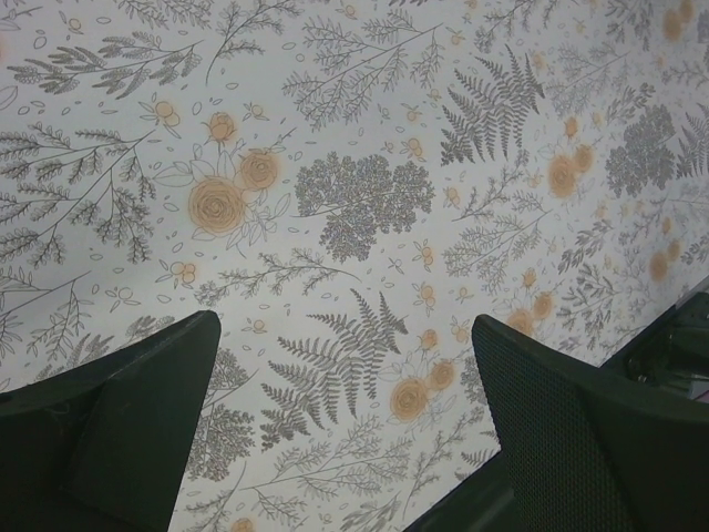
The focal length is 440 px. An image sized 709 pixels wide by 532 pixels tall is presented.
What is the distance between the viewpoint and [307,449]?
1.158 ft

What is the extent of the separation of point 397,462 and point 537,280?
0.237m

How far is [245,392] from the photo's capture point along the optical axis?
32.7 cm

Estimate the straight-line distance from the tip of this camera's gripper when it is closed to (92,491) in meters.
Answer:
0.087

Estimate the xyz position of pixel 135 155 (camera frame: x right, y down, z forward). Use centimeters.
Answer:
(-13.8, -7.5, 28.4)

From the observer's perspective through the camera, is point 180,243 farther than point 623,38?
No

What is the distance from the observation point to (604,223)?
1.658 feet

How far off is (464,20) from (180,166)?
292 mm

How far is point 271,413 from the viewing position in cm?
33.8

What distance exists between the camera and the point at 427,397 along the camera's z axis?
1.328 ft

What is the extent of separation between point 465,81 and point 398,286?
0.202 m

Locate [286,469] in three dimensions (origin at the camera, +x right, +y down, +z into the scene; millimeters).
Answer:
(-48, 159, 346)

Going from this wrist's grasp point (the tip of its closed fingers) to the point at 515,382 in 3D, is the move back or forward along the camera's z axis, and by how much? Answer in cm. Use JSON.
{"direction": "back", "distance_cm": 4.0}

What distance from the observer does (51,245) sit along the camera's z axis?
0.874 feet

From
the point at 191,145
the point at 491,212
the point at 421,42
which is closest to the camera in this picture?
the point at 191,145

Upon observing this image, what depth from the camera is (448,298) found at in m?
0.408

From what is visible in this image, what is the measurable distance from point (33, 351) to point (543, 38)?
522 mm

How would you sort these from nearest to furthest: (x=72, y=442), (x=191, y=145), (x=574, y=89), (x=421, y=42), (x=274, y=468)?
(x=72, y=442) → (x=191, y=145) → (x=274, y=468) → (x=421, y=42) → (x=574, y=89)

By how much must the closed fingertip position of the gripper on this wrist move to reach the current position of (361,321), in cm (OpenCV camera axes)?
(1.5, 2.6, 21.9)

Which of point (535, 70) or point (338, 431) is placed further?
point (535, 70)

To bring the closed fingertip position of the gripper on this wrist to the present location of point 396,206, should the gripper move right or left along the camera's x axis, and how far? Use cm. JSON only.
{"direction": "right", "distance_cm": 4.5}

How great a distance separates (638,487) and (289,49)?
339 millimetres

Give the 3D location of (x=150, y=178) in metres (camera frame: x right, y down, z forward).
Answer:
(-0.131, -0.061, 0.289)

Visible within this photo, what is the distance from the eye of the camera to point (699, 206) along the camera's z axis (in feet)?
1.967

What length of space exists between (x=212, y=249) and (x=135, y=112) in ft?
0.335

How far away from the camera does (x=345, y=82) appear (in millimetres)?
347

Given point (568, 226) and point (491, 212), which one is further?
point (568, 226)
